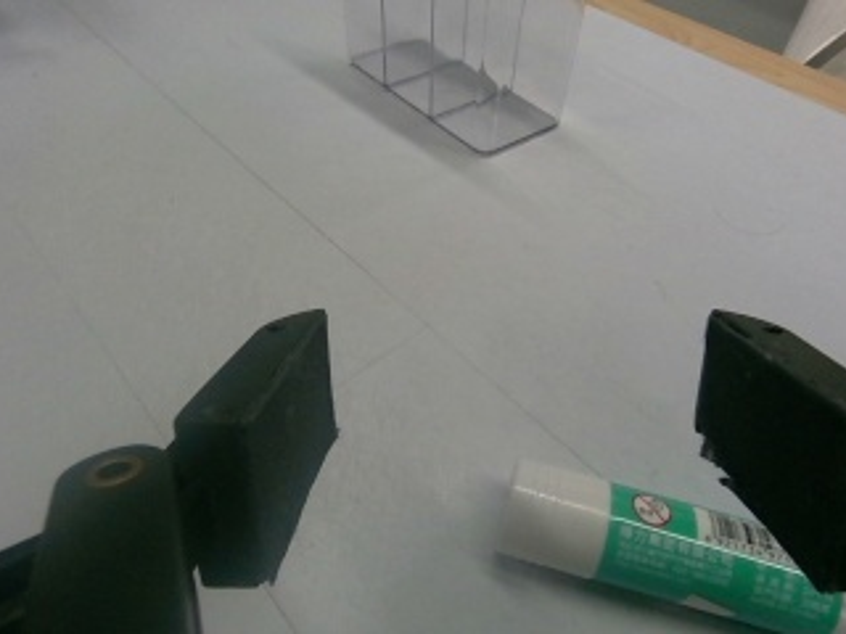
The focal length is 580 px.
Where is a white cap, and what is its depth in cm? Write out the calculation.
Location: (556, 508)
Opposite edges: (506, 506), (606, 531)
Apparent size = √((606 - 506)² + (531 - 506)²) = 103 px
True size ≈ 2.7 cm
Distance = focal length · true size / apparent size = 580 · 2.7 / 103 = 15.2 cm
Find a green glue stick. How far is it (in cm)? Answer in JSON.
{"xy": [596, 529], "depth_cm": 15.0}
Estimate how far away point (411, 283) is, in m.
0.231
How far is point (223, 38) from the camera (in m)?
0.358
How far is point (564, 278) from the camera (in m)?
0.240
